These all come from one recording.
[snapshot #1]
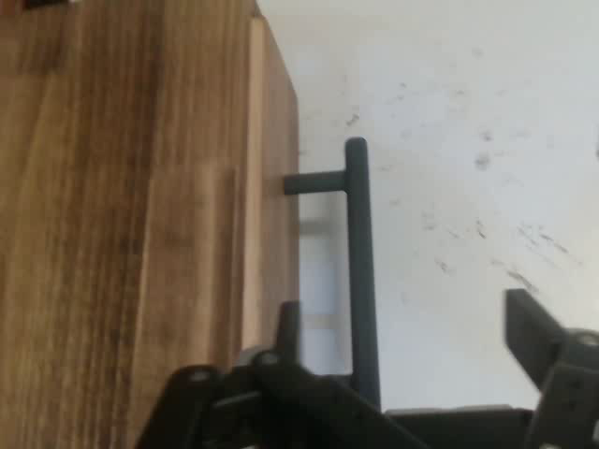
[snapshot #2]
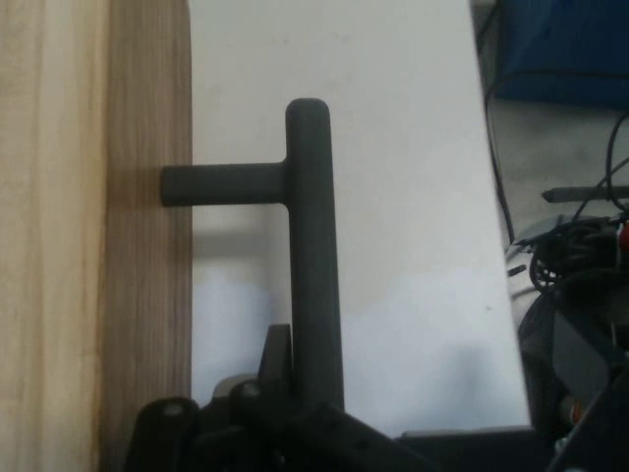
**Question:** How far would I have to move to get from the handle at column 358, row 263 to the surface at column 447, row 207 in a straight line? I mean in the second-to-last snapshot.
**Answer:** 102mm

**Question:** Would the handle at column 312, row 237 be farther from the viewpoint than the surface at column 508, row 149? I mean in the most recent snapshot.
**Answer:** no

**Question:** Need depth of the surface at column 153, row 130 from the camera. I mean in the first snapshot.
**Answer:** 313mm

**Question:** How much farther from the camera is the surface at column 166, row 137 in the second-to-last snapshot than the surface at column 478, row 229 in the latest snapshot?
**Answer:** 54mm

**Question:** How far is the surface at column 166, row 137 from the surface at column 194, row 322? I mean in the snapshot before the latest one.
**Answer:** 104mm

